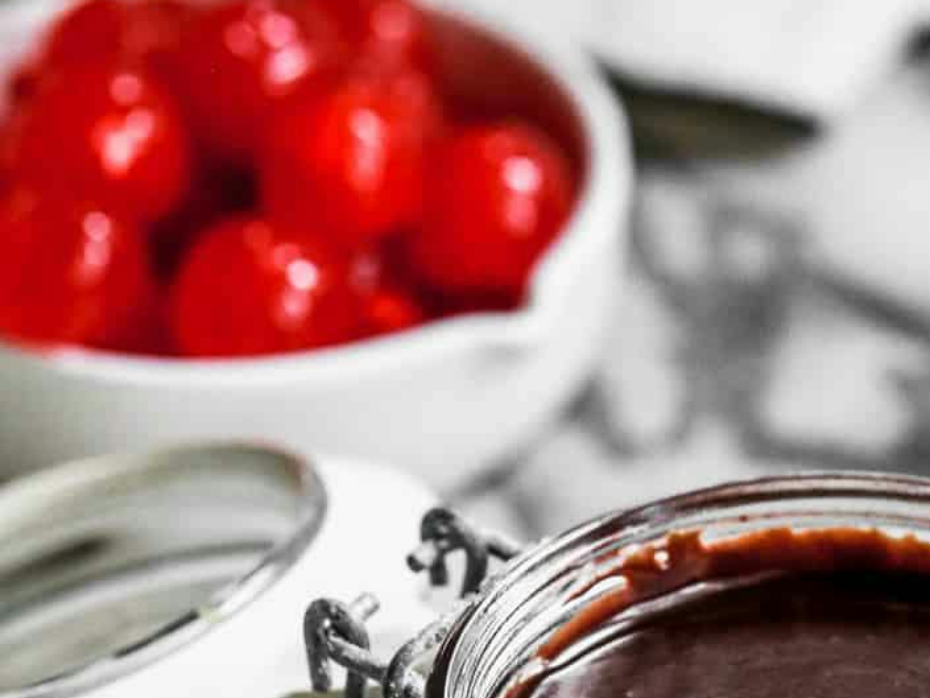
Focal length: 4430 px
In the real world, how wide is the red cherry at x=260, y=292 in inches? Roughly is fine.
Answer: roughly 1 in
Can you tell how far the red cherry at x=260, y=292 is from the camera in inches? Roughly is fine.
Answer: roughly 24 in
